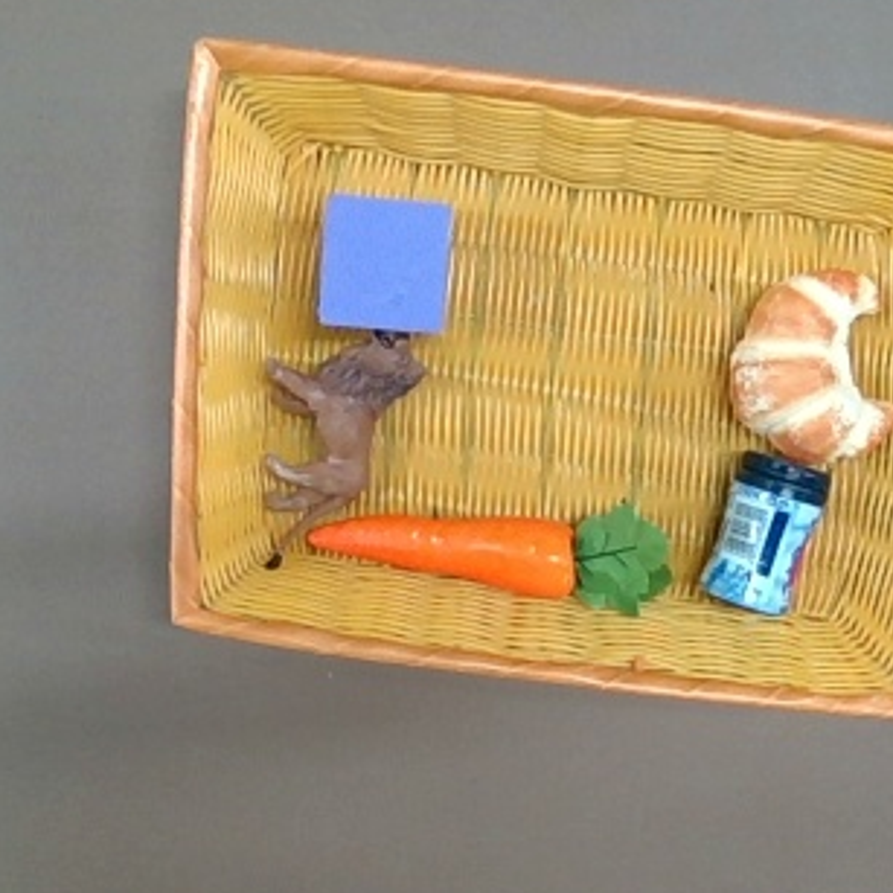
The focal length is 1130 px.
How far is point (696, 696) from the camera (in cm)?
56.7
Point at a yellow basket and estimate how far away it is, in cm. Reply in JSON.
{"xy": [626, 222], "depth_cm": 58.3}
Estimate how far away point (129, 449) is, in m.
0.599
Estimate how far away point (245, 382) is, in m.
0.567
